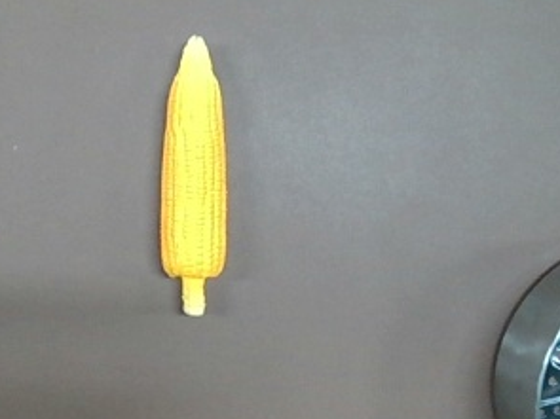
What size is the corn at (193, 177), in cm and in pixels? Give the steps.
Actual size ≈ 20.8 cm
Endpoints: (193, 38), (193, 315)
Apparent size = 315 − 38 = 277 px
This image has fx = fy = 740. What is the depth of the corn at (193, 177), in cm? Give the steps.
Distance from the camera = focal length × actual size / apparent size = 740 × 20.8 / 277 = 55.6 cm
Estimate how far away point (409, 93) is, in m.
0.567
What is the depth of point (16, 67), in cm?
57.0
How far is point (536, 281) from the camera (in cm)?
58.7
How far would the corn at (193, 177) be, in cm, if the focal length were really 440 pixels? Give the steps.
Distance from the camera = focal length × actual size / apparent size = 440 × 20.8 / 277 = 33.0 cm
